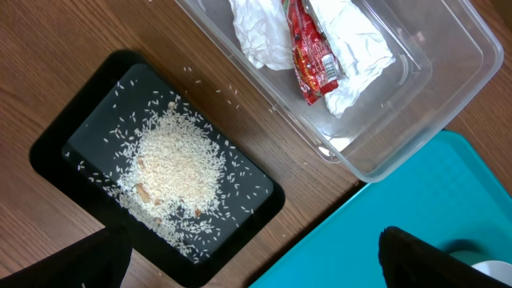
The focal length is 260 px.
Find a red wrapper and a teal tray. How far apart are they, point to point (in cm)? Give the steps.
Red wrapper: at (317, 68), depth ≈ 31.7 cm
Teal tray: at (442, 198), depth ≈ 38.3 cm
Difference across the image ≈ 26.6 cm
Depth difference = 38.3 − 31.7 = 6.6 cm
Straight-line distance = √(difference across the image² + depth difference²) = √(26.6² + 6.6²) = 27.4 cm
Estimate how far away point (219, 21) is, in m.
0.326
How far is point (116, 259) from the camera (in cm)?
8.6
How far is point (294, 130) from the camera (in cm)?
35.7
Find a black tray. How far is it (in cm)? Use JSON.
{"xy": [70, 144], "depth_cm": 34.0}
